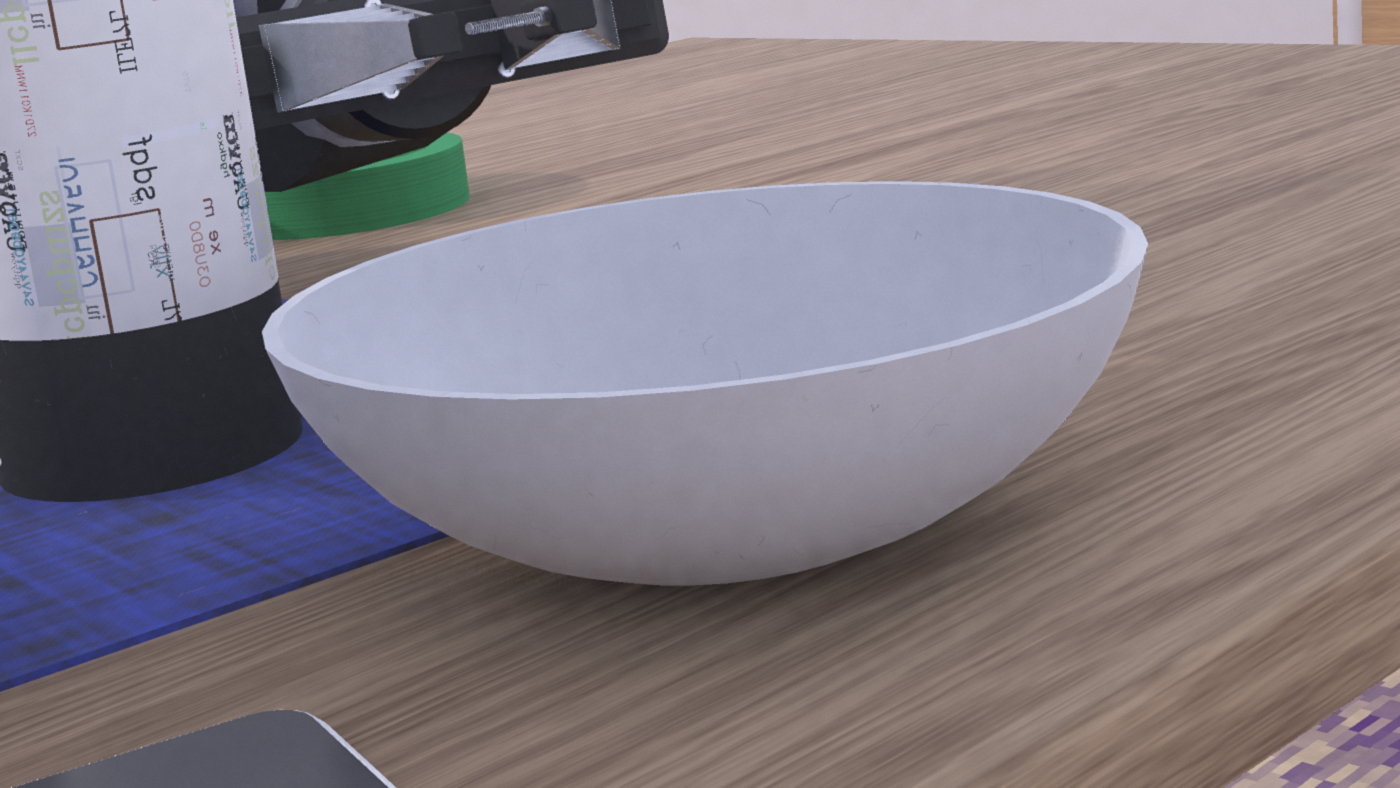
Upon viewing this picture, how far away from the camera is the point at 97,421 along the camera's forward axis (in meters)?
0.492

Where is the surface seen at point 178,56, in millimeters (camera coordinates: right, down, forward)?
(-120, -78, 483)

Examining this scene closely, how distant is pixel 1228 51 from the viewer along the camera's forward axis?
3.369ft

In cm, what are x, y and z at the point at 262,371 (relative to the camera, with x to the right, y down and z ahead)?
(-10.7, -0.5, 51.2)

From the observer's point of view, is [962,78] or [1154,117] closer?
[1154,117]

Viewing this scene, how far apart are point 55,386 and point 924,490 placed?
0.226 metres

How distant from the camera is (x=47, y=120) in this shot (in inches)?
18.60

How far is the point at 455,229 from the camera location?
79.2 centimetres

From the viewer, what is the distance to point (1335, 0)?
2449mm

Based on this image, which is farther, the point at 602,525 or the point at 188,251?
the point at 188,251

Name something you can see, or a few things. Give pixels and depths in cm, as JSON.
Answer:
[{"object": "bowl", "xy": [707, 322], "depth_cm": 50.1}]

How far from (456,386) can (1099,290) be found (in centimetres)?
16.0

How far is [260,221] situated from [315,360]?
91 millimetres

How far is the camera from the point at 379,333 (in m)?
0.463

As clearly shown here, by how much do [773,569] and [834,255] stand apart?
132 mm

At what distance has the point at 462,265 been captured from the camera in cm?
48.7

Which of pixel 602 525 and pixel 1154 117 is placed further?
pixel 1154 117

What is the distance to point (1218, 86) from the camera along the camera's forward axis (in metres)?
0.926
